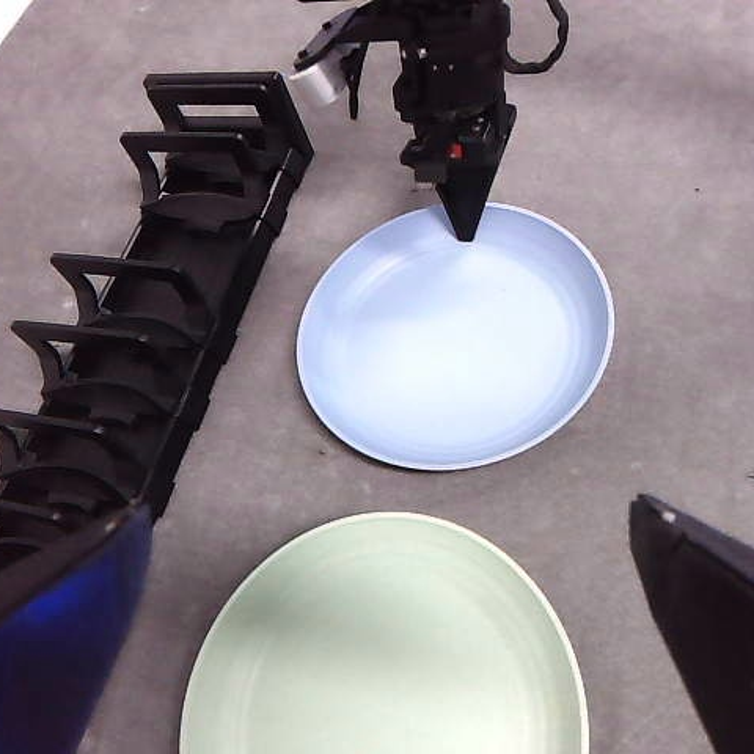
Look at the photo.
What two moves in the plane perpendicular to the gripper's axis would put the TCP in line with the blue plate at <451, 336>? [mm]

39 mm to the right, 66 mm down.

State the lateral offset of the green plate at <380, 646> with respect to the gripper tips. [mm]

6 mm to the left.

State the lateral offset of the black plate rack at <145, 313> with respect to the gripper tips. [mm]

177 mm to the left.

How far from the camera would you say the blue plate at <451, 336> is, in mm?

465 mm.

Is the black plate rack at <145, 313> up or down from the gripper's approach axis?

Down.

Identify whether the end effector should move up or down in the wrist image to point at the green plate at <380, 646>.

Down.

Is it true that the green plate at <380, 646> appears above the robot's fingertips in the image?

No.

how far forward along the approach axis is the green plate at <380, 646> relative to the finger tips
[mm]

191 mm.

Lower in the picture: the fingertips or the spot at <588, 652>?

The spot at <588, 652>.

